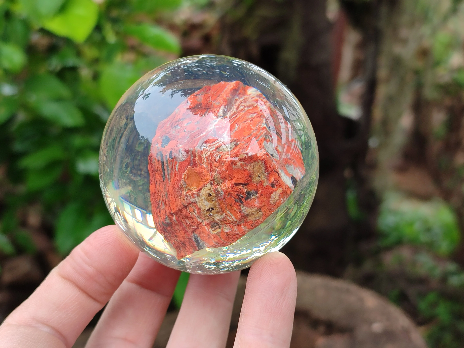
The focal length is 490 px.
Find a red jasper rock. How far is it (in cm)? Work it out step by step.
Pixel: (221, 167)
Edge pixels: (172, 245), (264, 96)
Size in the image = √((264 - 172)² + (245 - 96)²) = 175 px
Actual size ≈ 5.2 cm
Depth = focal length · actual size / size in the image = 490 · 5.2 / 175 = 14.6 cm
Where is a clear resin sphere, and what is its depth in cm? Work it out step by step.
Pixel: (209, 164)
Edge pixels: (101, 147), (316, 181)
Size in the image = √((316 - 101)² + (181 - 147)²) = 218 px
Actual size ≈ 6.6 cm
Depth = focal length · actual size / size in the image = 490 · 6.6 / 218 = 14.8 cm
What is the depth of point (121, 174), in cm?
15.3
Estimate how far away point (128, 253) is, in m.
0.180
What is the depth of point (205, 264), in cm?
15.8
